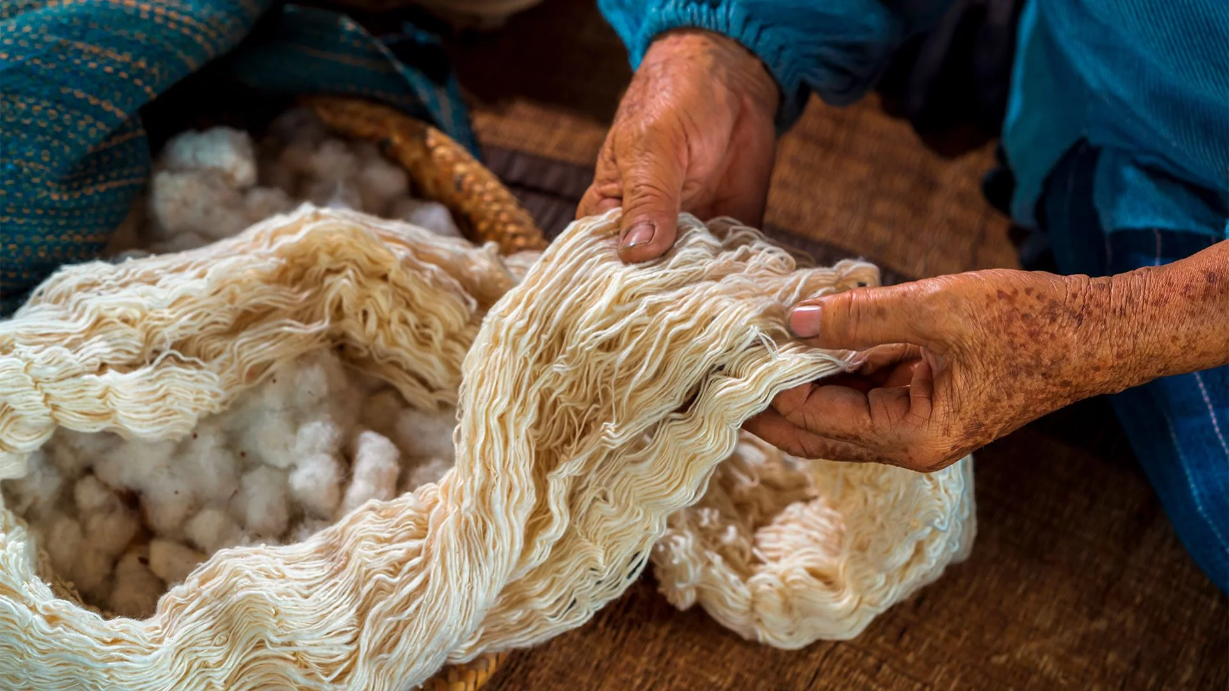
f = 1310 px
the woven basket @ (466, 205) camera range (cm) = 63
measured depth of pixel (935, 87) (cm) = 79
measured depth of pixel (108, 80) (cm) = 56
distance from camera to pixel (501, 480) (cm) = 47
pixel (292, 396) observed depth (cm) = 54
3D distance between the woven basket @ (466, 205) and pixel (935, 87) (cm) = 32
pixel (292, 396) to pixel (501, 480) straight line (cm) = 12
